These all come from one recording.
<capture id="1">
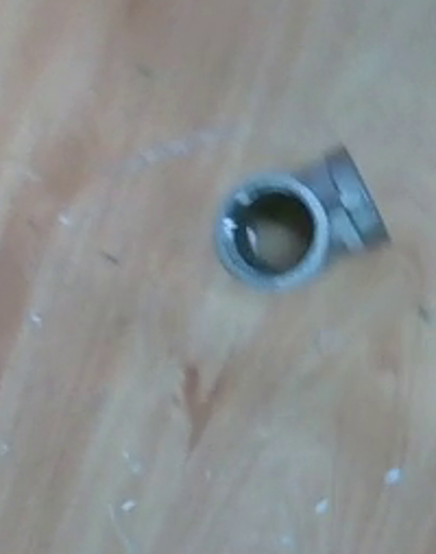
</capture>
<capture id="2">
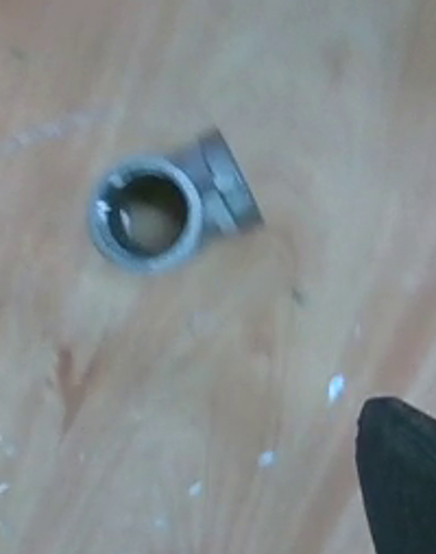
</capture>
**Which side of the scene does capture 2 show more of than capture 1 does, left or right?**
right

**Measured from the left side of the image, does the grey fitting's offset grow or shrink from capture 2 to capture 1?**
grow

